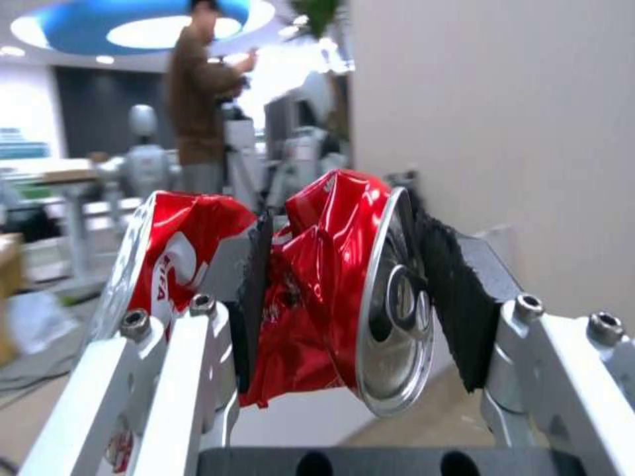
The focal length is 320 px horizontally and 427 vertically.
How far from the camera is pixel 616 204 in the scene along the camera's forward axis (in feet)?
4.175

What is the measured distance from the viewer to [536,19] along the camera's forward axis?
1410 mm

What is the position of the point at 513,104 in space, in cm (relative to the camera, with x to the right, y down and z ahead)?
(93.1, -47.8, 153.0)

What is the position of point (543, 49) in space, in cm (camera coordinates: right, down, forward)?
(98.5, -61.8, 140.5)

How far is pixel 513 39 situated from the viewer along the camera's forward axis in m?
1.494

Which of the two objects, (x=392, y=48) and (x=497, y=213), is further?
(x=392, y=48)

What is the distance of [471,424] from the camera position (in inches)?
43.01

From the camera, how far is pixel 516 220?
1588 mm

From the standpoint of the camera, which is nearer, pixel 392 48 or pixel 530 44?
pixel 530 44

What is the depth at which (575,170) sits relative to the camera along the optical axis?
1.364m

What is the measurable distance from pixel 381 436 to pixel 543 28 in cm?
144.8

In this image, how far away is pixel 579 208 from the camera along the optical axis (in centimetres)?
136.7

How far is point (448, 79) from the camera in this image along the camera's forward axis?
179.1cm

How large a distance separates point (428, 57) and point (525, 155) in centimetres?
69.8

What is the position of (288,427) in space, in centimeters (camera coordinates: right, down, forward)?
(-8.8, 40.9, 91.6)

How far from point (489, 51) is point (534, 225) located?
0.680 metres

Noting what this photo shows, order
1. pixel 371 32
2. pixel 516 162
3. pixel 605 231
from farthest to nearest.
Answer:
pixel 371 32, pixel 516 162, pixel 605 231

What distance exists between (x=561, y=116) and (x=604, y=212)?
1.136 feet

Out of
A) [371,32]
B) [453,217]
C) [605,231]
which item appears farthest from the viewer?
[371,32]

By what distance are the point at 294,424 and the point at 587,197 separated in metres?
1.374

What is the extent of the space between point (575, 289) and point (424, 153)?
937 mm

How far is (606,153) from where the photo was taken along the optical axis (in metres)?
1.276
